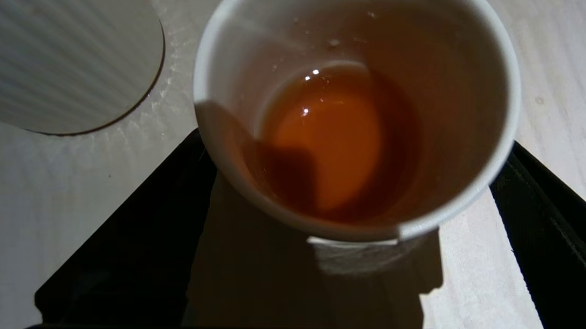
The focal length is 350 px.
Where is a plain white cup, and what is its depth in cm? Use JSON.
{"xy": [297, 18], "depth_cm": 11.4}
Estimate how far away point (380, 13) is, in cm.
11.2
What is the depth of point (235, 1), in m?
0.092
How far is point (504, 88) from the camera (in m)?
0.087
